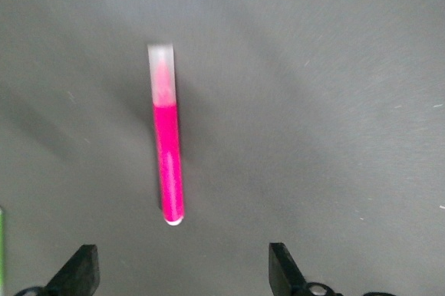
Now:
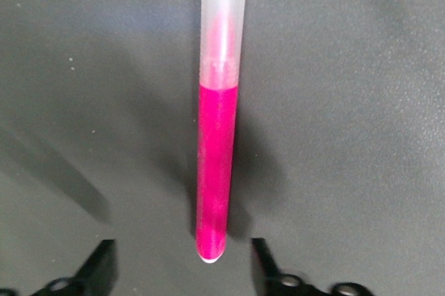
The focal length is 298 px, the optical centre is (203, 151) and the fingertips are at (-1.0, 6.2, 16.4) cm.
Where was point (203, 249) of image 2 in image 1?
[167, 214]
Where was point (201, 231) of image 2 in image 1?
[165, 201]
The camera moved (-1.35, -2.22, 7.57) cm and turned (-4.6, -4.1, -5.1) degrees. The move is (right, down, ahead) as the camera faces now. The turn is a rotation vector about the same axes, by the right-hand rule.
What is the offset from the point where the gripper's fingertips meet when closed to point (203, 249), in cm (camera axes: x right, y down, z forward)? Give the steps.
Same point in image 1: (167, 214)
Lens distortion: small
Corrected for the turn = (167, 214) rotated by (4.6, 4.1, 5.1) degrees = (185, 187)
Shift in y = 187 - 249 = -62 px
Pixels from centre = 187 - 151 = 36 px
Depth = (focal length * move down - pixels from centre * move ahead) / shift = (298 * (-2.22) - 36 * 7.57) / (-62) = (-661.56 - 272.52) / (-62) = -934.08 / (-62) = 15.1 cm
Right of the camera = (x - centre x) * depth / focal length = (203 - 203) * 15.1 / 298 = 0.0 cm
Down from the camera = (y - centre y) * depth / focal length = (249 - 151) * 15.1 / 298 = 5.0 cm
From the fingertips = (right, down, depth) - fingertips = (0.0, 5.0, 15.1) - (-1.0, 6.2, 16.4) = (1.0, -1.2, -1.3) cm
If I closed now, would that point be between the fingertips? maybe
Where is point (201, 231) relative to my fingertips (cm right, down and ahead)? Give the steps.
Same point in image 1: (165, 201)
Lens distortion: small
Corrected for the turn = (165, 201) rotated by (4.6, 4.1, 5.1) degrees = (184, 174)
Shift in y = 174 - 231 = -57 px
Pixels from centre = 174 - 151 = 23 px
Depth = (focal length * move down - pixels from centre * move ahead) / shift = (298 * (-2.22) - 23 * 7.57) / (-57) = (-661.56 - 174.11) / (-57) = -835.67 / (-57) = 14.7 cm
Right of the camera = (x - centre x) * depth / focal length = (201 - 203) * 14.7 / 298 = -0.1 cm
Down from the camera = (y - centre y) * depth / focal length = (231 - 151) * 14.7 / 298 = 3.9 cm
From the fingertips = (right, down, depth) - fingertips = (-0.1, 3.9, 14.7) - (-1.0, 6.2, 16.4) = (0.9, -2.3, -1.7) cm
If I closed now, would that point be between the fingertips? no
